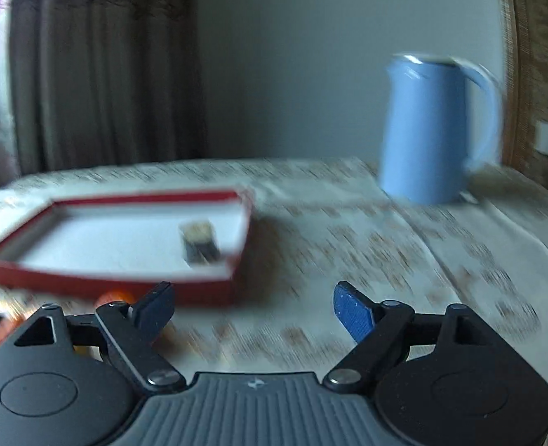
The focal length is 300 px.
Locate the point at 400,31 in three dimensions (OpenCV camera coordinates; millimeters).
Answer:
(431, -626, 820)

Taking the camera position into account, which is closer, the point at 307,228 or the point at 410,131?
the point at 307,228

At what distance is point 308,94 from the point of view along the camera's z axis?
1.085 m

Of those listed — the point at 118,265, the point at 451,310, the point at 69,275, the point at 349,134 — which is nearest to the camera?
the point at 451,310

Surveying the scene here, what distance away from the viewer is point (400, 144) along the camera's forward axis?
1.460 feet

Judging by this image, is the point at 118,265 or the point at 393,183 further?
the point at 393,183

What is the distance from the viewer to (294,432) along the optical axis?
0.145ft

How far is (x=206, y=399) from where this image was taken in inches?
2.02

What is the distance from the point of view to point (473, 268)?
28.7 cm

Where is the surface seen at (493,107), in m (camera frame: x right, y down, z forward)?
(0.321, -0.161, 0.341)

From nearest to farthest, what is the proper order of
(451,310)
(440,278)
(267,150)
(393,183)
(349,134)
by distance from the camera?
(451,310), (440,278), (393,183), (349,134), (267,150)

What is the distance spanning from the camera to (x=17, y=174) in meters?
0.659

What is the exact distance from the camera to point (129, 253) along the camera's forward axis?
0.325m

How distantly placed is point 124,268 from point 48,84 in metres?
0.742

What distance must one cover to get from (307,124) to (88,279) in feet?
3.417

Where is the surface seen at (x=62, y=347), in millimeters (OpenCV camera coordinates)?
(-52, 32, 59)

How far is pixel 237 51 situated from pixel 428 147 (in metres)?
1.008

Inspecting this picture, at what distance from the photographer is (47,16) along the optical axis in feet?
1.811

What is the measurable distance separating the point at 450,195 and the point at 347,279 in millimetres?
268

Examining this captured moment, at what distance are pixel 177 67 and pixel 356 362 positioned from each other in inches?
54.24

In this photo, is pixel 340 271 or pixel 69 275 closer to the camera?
pixel 69 275

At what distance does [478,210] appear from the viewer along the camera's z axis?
0.419 metres

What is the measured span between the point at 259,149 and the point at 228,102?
0.809 feet
